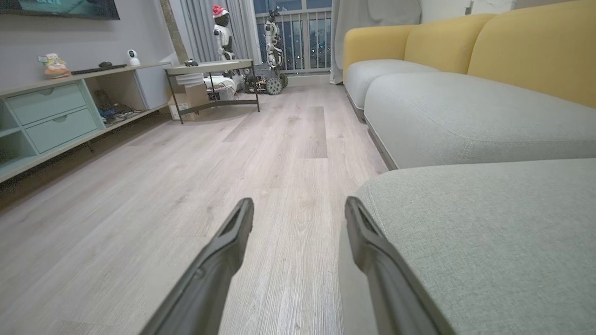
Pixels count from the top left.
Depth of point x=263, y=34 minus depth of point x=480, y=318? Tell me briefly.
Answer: Roughly 3.19 meters.
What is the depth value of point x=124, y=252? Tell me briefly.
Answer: Estimated at 0.77 meters.
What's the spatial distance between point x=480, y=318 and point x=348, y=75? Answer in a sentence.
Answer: It's about 2.40 meters.
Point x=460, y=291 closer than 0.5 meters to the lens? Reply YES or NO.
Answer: YES
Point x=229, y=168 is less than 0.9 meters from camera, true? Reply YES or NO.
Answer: NO
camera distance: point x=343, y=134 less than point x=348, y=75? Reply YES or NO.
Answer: YES
